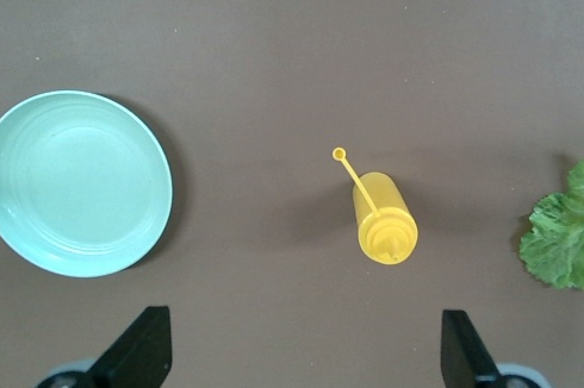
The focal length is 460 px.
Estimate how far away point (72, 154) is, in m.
0.489
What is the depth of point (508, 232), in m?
0.515
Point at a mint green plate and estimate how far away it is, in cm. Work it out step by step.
Location: (74, 176)
Edge pixels: (5, 114), (145, 253)
Size in the image = √((145 - 5)² + (253 - 114)²) = 197 px
Actual size ≈ 19.8 cm
Depth = focal length · actual size / size in the image = 460 · 19.8 / 197 = 46.2 cm
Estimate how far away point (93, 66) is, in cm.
48.0
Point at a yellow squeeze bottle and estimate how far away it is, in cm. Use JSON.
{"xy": [387, 227], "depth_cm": 35.5}
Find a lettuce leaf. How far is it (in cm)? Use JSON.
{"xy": [578, 226], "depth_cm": 49.3}
